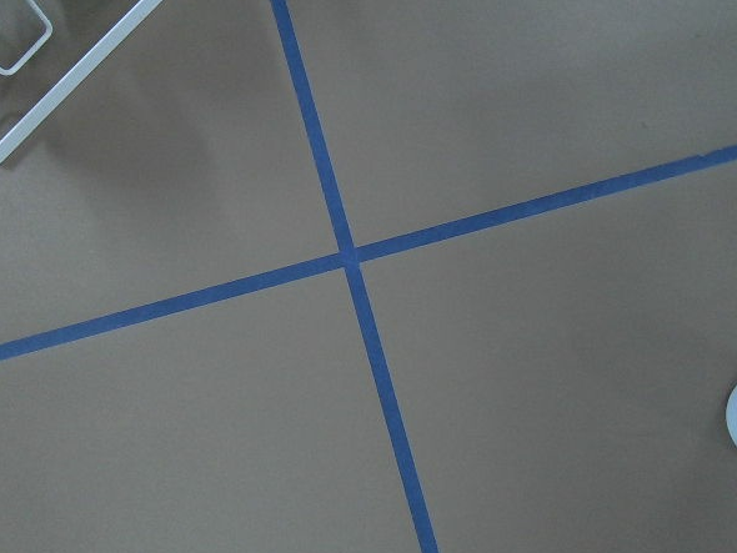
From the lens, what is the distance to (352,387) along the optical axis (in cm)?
36.1

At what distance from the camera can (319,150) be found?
37.7cm

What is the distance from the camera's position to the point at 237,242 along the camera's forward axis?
0.371 metres

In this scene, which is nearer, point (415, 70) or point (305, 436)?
point (305, 436)

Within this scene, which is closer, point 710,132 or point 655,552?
point 655,552

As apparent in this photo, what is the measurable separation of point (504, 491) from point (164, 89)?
1.101 ft

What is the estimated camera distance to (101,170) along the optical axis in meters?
0.376

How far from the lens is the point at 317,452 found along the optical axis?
35.7 cm

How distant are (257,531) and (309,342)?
11.9 cm

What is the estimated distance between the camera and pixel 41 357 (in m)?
0.363

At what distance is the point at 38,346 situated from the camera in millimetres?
364

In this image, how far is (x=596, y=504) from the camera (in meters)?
0.353

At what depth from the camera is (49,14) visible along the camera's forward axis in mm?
386

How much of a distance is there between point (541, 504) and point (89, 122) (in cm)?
37.6

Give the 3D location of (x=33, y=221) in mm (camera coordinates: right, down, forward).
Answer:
(-218, -36, 373)

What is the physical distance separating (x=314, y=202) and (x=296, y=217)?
0.58 inches

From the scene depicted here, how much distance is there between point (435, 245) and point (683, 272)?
156 millimetres

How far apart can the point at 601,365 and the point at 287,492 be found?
20.9 cm

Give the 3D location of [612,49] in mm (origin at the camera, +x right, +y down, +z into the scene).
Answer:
(159, -148, 383)

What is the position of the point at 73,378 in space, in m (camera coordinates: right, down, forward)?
(-0.186, 0.065, 0.362)
